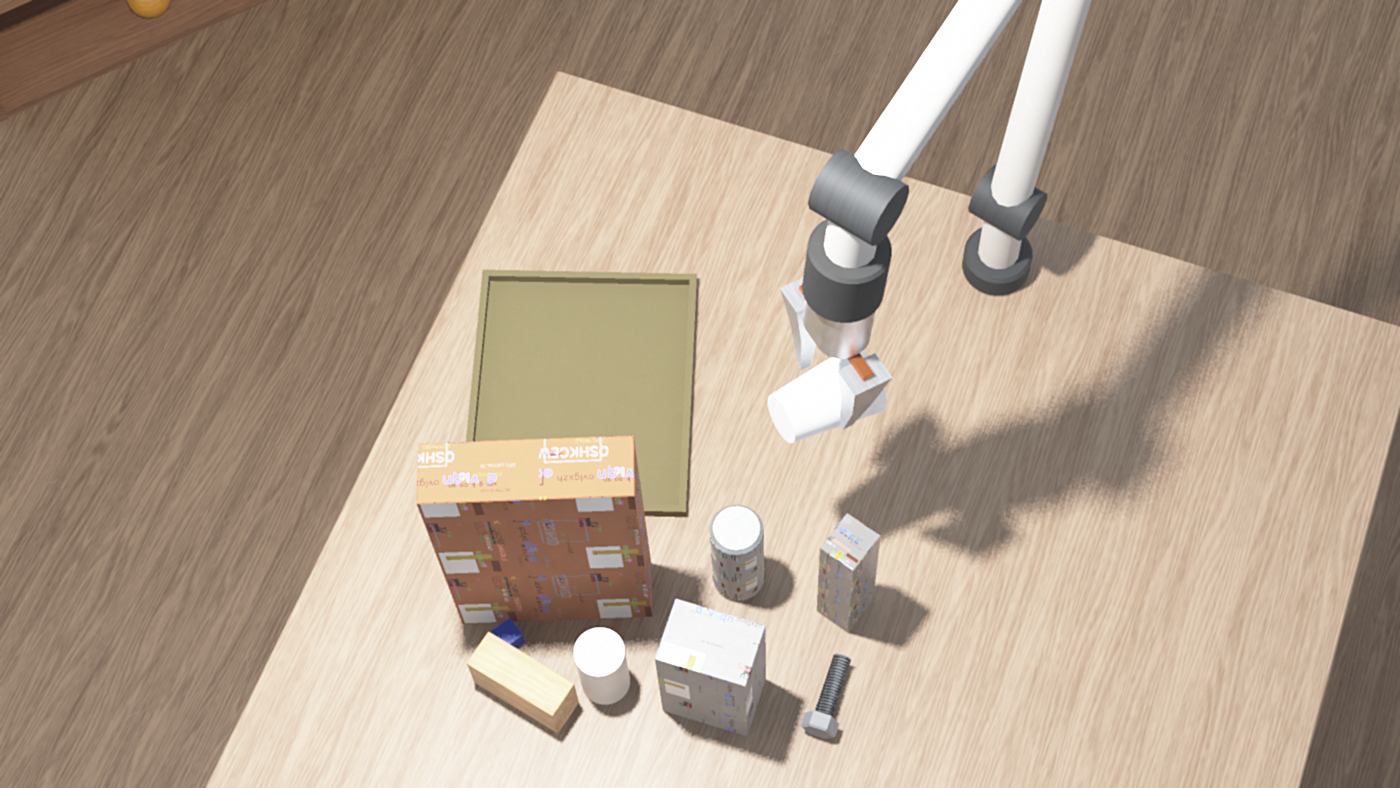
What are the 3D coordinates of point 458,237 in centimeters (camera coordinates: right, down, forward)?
(-36.9, -23.9, 324.7)

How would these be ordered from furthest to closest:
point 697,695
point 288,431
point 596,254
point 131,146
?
point 131,146 > point 288,431 > point 596,254 > point 697,695

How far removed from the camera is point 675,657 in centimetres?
199.0

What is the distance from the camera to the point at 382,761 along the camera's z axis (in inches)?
83.37

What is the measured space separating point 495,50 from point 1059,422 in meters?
1.461

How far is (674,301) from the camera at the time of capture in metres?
2.334

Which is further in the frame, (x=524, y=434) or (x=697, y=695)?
(x=524, y=434)

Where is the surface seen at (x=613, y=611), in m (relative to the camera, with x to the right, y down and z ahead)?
(-0.088, 0.221, 2.158)

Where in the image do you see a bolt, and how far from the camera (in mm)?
(828,700), 2107 mm

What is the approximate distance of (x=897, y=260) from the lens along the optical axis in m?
2.351

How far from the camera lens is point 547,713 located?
2.075 meters

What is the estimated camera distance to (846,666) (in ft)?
6.968

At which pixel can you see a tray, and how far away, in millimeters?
(590, 367), 2301 millimeters

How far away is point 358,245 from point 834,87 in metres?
0.782

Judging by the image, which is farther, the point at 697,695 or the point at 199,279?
the point at 199,279

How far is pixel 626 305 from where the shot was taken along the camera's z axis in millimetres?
2334

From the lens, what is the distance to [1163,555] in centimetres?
218.8

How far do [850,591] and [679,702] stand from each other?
0.202 m

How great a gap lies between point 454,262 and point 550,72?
37.0 cm
